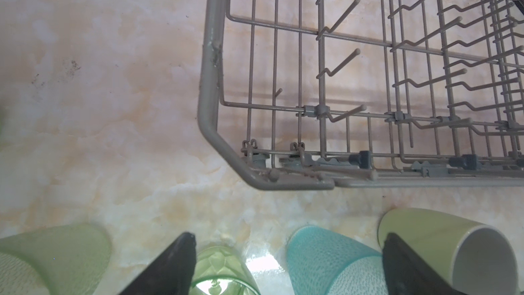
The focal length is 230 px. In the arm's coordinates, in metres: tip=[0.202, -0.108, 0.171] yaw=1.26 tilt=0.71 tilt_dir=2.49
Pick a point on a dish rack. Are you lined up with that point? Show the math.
Dish rack: pixel (502, 126)
Where the gripper would land if lowered straight down: (242, 197)
Offset right in the image ≈ 0.358 m
Offset up in the image ≈ 0.080 m
Image right, in the arm's axes = (cos(yaw), sin(yaw)) = (cos(1.26), sin(1.26)) = (0.306, 0.952)
Image up, in the arm's axes = (-sin(yaw), cos(yaw)) = (-0.952, 0.306)
Move = offset right × image right + offset up × image up = 0.358 × (0.306, 0.952) + 0.080 × (-0.952, 0.306) = (0.033, 0.365) m
Goal = tip + move = (0.202, -0.108) + (0.033, 0.365) = (0.235, 0.257) m
Distance to move = √(0.033² + 0.365²) = 0.366 m
Lined up (within 0.02 m)? 0.366 ≥ 0.02, so no
